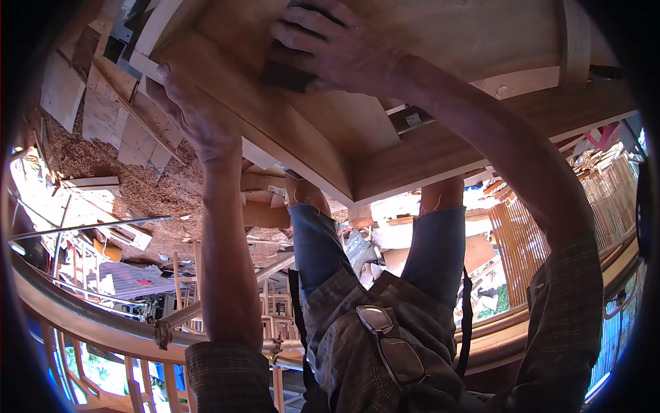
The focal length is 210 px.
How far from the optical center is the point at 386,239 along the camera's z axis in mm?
2247

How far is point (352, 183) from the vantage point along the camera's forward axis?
0.351 m

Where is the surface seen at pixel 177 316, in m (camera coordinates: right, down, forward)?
(-0.470, 0.322, 0.458)

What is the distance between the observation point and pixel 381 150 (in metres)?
0.334

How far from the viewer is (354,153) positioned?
33.6 centimetres

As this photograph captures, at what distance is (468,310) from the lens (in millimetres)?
311

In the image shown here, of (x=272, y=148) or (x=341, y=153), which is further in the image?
(x=341, y=153)

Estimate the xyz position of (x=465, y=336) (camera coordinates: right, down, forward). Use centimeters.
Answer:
(26.0, 24.3, 29.2)

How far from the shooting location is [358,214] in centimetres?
123.0

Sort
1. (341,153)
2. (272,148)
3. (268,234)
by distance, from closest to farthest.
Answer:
(272,148) < (341,153) < (268,234)

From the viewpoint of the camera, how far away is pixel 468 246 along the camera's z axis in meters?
2.519

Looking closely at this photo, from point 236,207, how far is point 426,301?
1.149 feet

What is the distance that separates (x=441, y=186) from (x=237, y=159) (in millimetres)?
323

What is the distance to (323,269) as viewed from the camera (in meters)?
0.407

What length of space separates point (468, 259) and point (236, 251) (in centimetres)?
299.9

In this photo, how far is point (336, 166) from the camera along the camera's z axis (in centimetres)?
31.4

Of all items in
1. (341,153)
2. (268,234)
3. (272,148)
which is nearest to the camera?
(272,148)

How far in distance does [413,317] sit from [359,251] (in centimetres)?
218.0

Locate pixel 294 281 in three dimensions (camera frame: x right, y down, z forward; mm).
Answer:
(-75, 145, 415)

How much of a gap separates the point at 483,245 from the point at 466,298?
2.532m

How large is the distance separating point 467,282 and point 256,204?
1079 mm
